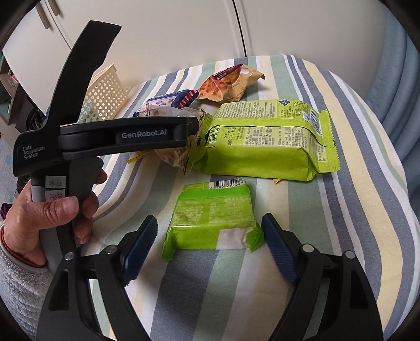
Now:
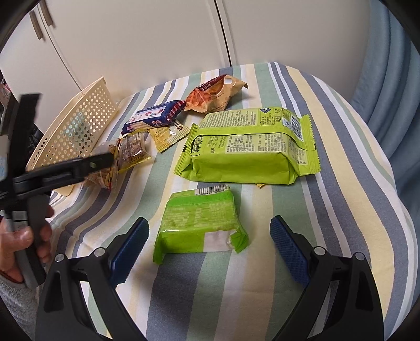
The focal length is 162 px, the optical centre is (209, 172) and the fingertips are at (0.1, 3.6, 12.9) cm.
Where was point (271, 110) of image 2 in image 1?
[291, 103]
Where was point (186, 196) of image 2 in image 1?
[200, 189]
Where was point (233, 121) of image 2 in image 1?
[251, 112]
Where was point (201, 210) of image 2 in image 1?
[216, 205]
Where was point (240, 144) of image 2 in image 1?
[260, 137]
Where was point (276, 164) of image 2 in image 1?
[296, 159]
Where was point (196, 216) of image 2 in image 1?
[210, 211]
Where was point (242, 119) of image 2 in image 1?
[261, 110]
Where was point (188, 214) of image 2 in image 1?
[202, 209]
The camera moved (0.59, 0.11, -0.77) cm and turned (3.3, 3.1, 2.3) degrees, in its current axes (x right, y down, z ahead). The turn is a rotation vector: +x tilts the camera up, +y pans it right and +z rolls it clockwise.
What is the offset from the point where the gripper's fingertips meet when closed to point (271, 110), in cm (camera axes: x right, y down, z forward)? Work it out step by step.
In image 1: (291, 103)
Lens distortion: too large to triangulate
Depth by eye ≈ 15.2 cm
Right of the camera ≈ 6.5 cm
Down from the camera ≈ -6.5 cm
Offset = (right, down, depth) − fingertips = (6.5, -6.5, 15.2) − (0.1, 3.6, 12.9) = (6.4, -10.1, 2.3) cm
Between the fingers? no
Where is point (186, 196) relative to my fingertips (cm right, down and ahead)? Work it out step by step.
In image 1: (200, 189)
Lens distortion: small
Corrected for the turn = (200, 189) rotated by (-3.3, -3.1, -2.3) degrees = (192, 199)
Parallax in x = 192 − 186 = 6 px, too small to triangulate
Depth by eye ≈ 14.0 cm
Right of the camera = (x − centre x) × depth ÷ focal length = (186 − 209) × 14.0 ÷ 162 = -2.0 cm
Down from the camera = (y − centre y) × depth ÷ focal length = (196 − 172) × 14.0 ÷ 162 = 2.1 cm
Offset = (right, down, depth) − fingertips = (-2.0, 2.1, 14.0) − (0.1, 3.6, 12.9) = (-2.1, -1.5, 1.1) cm
Between the fingers? maybe
